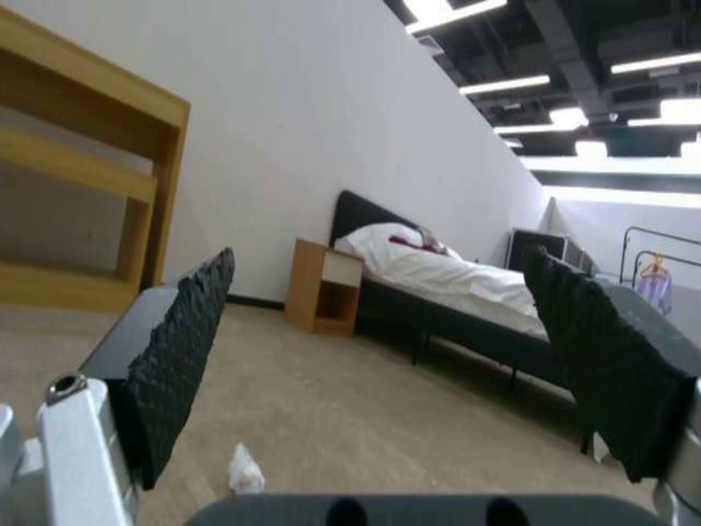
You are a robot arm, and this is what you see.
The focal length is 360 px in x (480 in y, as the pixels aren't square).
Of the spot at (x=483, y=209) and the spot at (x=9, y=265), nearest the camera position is the spot at (x=9, y=265).
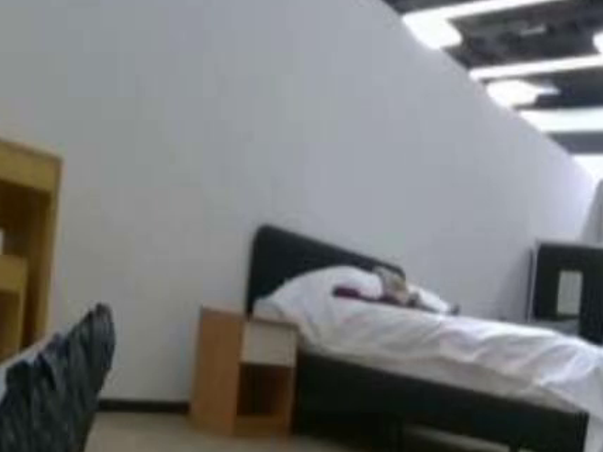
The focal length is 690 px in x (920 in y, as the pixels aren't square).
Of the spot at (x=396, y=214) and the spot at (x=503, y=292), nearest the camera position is the spot at (x=396, y=214).
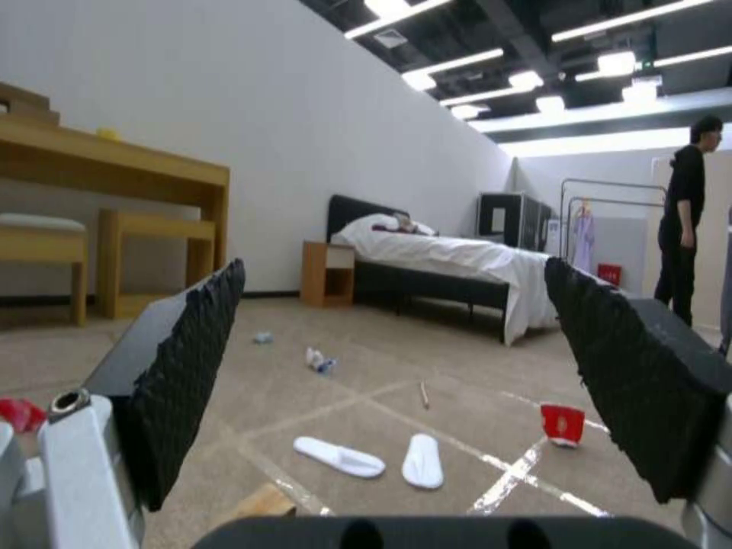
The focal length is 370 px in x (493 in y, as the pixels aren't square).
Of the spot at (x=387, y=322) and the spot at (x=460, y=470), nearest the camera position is the spot at (x=460, y=470).
